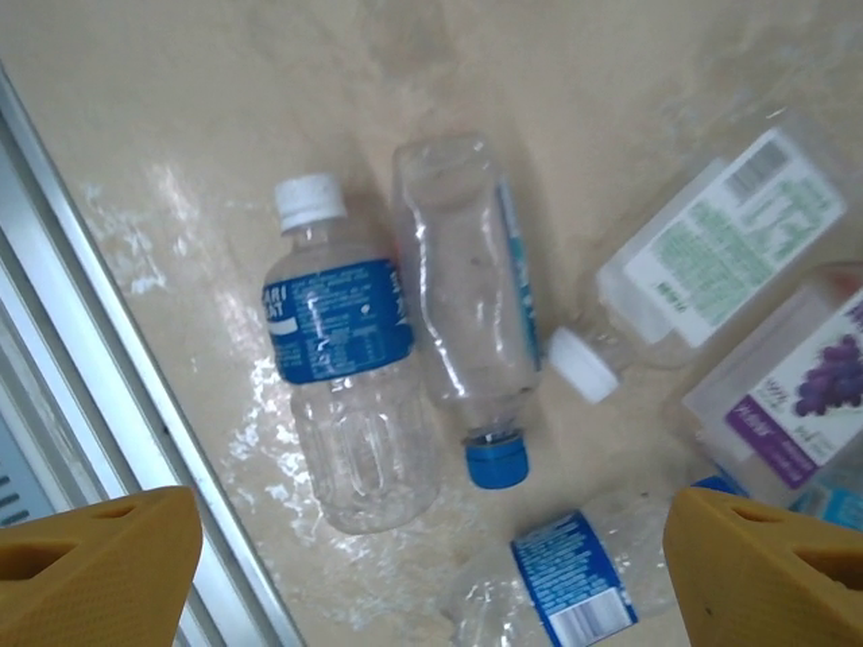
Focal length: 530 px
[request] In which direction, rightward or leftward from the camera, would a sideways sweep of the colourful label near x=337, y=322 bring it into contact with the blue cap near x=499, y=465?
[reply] Rightward
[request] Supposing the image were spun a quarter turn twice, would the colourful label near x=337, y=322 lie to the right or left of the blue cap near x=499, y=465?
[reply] Right
